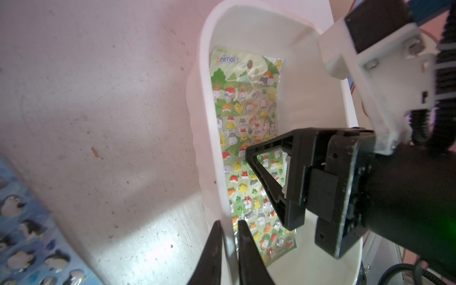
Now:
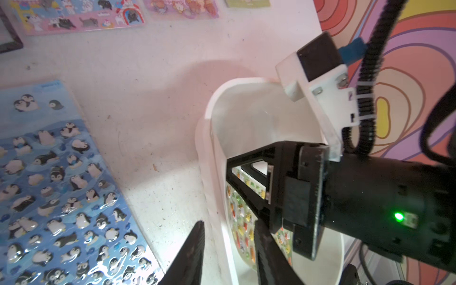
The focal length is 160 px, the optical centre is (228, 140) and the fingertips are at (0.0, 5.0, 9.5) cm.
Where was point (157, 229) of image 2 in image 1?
[106, 242]
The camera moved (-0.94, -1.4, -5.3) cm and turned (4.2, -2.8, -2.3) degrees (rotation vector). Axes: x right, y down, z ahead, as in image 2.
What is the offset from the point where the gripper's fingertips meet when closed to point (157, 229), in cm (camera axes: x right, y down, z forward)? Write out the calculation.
Same point in image 1: (106, 242)
Lens distortion: small
Corrected for the turn = (106, 242) rotated by (-4.2, 2.8, 2.3) degrees = (108, 250)
Disparity in x = 108 - 157 = -49 px
Pixels from centre = 108 - 228 = -120 px
Depth = (focal length * move right - pixels from centre * move ahead) / disparity = (160 * (-0.94) - (-120) * (-5.3)) / (-49) = (-150.4 - 636) / (-49) = -786.4 / (-49) = 16.0 cm
Right of the camera ≈ -7.1 cm
Down from the camera ≈ 8.4 cm
Offset = (right, down, depth) - fingertips = (-7.1, 8.4, 16.0) - (0.0, 5.0, 9.5) = (-7.1, 3.4, 6.5) cm
Would closing now pinch that exact spot? no
